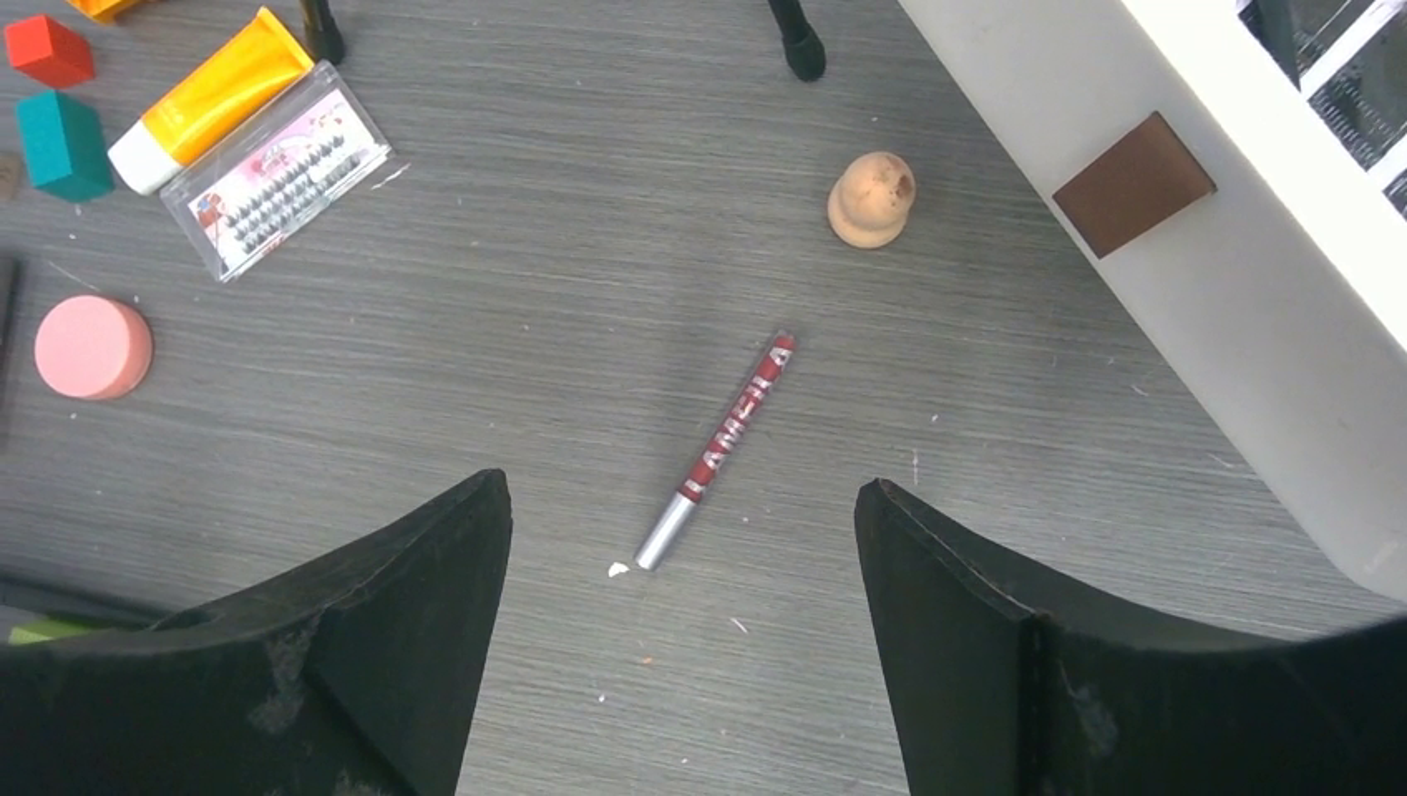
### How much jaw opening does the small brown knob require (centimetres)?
That'd be about 3.4 cm.

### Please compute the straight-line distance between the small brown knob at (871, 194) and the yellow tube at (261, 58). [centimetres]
About 33.3 cm, straight-line.

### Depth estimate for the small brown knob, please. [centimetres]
Maybe 30.5 cm.

